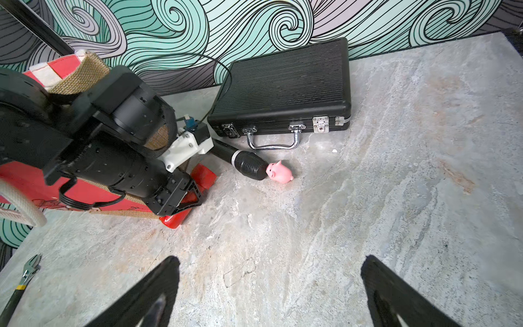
Report x, y, z in inches for the tiny pink pig, relative to the camera, with axes x right, y down, z forward.
Answer:
1.0, 0.8, 12.7
